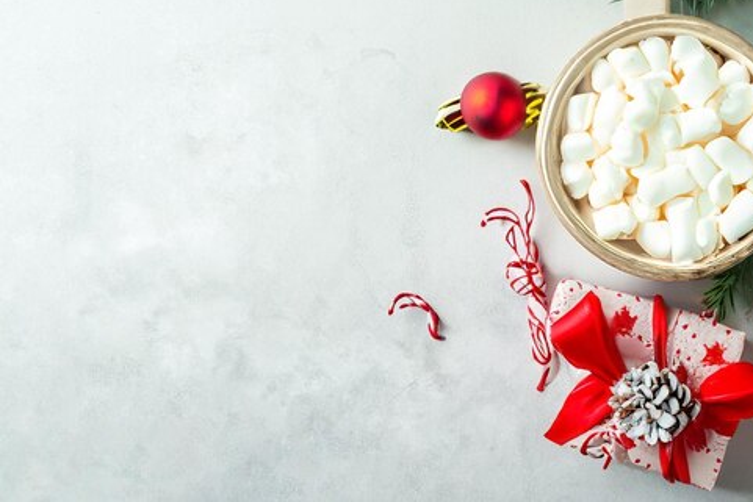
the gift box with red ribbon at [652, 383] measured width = 0.07 m
